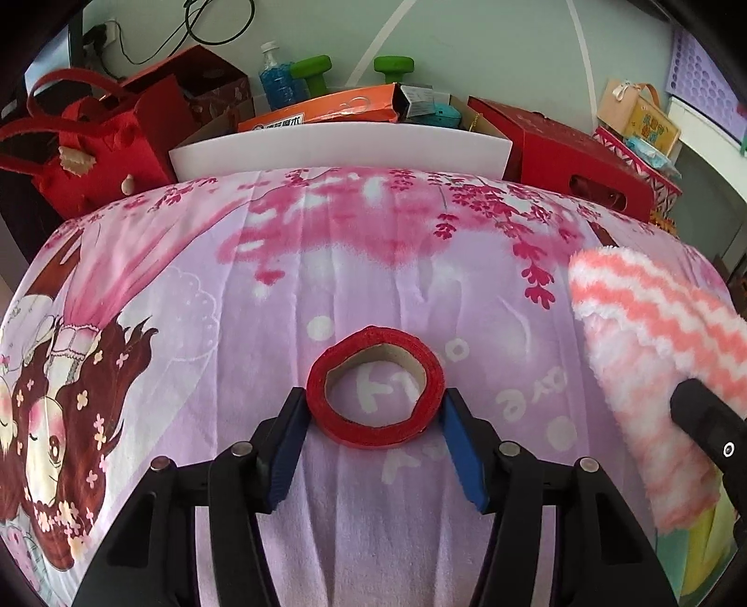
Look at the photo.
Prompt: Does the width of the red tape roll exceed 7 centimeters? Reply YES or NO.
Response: NO.

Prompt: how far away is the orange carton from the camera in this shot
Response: 22.6 centimeters.

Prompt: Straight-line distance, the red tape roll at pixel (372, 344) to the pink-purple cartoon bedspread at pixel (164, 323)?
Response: 12.3 centimeters.

